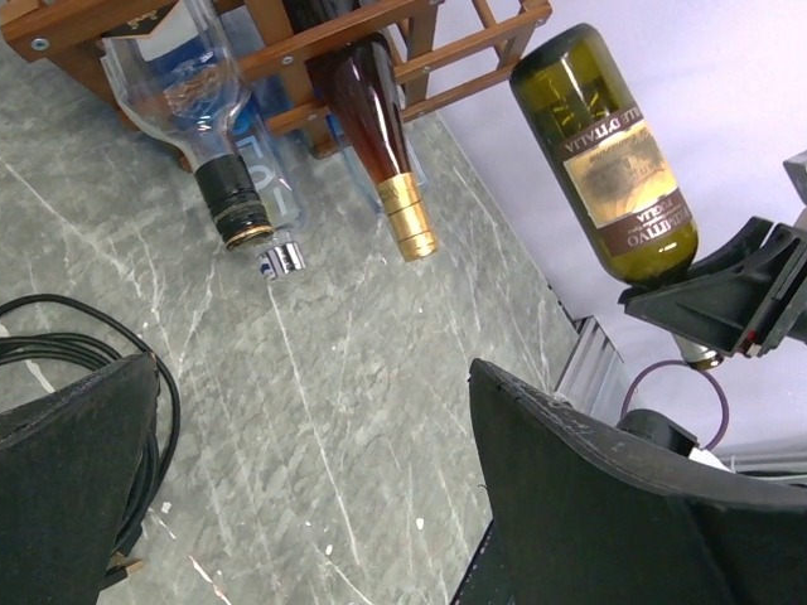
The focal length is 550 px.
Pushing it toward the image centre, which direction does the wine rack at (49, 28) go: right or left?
right

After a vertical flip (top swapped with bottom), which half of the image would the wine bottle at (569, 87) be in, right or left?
right

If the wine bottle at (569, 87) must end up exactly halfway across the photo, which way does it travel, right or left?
left

